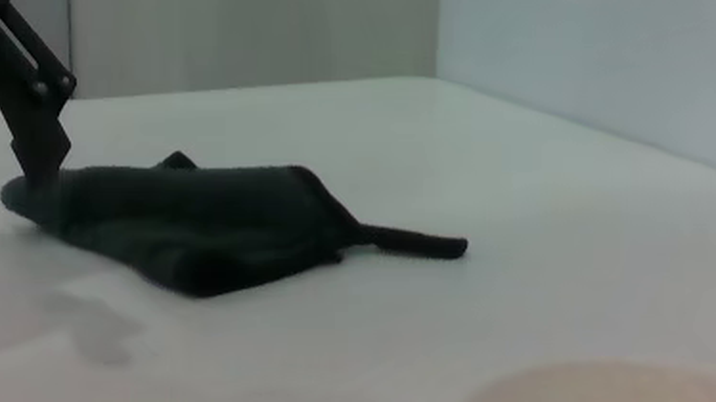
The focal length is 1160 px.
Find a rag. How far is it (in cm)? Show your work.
Position in the image: (205, 221)
Endpoints: (5, 203), (460, 257)
Apparent size = sqrt((460 - 5)**2 + (257 - 203)**2) = 458 px
Actual size ~ 19.3 cm
Distance from the camera = focal length * actual size / apparent size = 1160 * 19.3 / 458 = 48.9 cm
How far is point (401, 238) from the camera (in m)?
0.50
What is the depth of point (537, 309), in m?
0.45
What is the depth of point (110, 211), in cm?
47.2
